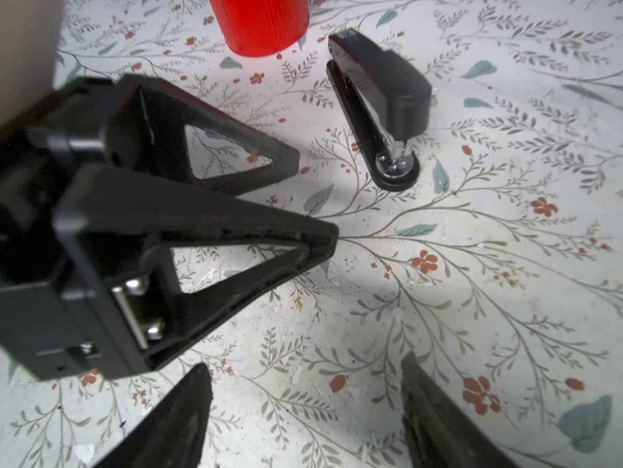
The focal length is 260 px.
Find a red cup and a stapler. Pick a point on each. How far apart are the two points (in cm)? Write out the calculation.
Red cup: at (262, 26), depth ≈ 26.3 cm
Stapler: at (371, 75), depth ≈ 17.2 cm
Gap in the image plane ≈ 12.9 cm
Depth gap = 26.3 - 17.2 = 9.1 cm
Total distance = √(gap in the image plane² + depth gap²) = √(12.9² + 9.1²) = 15.8 cm
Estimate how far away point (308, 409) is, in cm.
15.9
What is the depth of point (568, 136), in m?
0.200
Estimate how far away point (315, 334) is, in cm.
17.5
